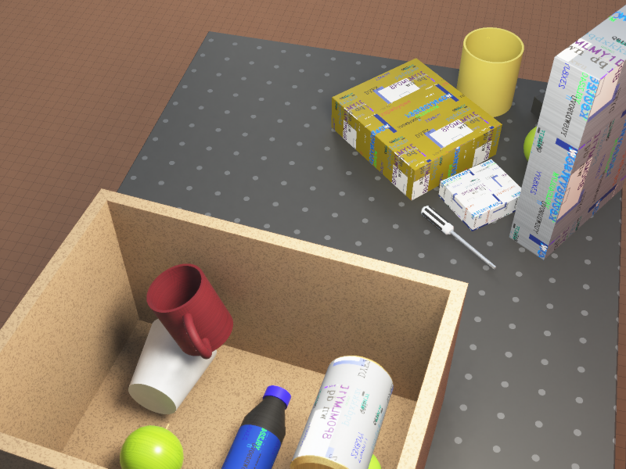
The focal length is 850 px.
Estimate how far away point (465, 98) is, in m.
1.256
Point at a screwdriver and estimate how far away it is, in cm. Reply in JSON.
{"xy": [449, 230], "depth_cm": 114.8}
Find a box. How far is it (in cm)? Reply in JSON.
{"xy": [576, 140], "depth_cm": 97.2}
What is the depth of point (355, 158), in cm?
126.0
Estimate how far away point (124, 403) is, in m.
0.986
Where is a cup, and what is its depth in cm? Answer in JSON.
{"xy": [165, 372], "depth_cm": 93.0}
